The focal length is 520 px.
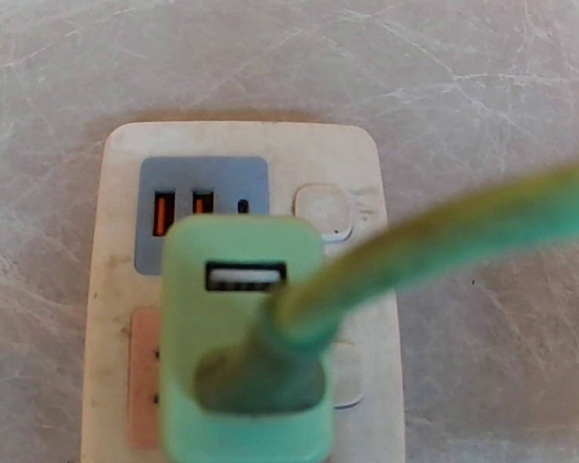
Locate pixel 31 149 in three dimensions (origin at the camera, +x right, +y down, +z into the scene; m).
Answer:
(-0.091, -0.031, 0.165)

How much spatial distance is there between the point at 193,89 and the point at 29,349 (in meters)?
0.108

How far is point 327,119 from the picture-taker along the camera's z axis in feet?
0.605

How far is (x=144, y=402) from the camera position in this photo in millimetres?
108

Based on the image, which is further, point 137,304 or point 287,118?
point 287,118

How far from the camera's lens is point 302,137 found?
14.1cm

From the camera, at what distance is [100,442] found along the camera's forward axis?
0.103m

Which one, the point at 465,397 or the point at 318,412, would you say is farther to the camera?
the point at 465,397

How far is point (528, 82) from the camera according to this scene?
0.694 feet

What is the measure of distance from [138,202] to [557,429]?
154 mm

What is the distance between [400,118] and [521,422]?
0.117 m

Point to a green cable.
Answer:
(493, 210)

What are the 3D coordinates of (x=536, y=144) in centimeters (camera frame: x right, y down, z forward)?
(10.6, -3.9, 19.6)

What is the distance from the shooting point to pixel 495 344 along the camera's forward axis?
158 millimetres

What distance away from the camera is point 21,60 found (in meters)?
0.182

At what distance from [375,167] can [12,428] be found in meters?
0.130

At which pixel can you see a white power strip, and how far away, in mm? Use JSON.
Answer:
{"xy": [379, 425], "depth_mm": 113}

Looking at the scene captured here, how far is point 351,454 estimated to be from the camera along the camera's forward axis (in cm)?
10.9

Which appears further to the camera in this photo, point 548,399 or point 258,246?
point 548,399
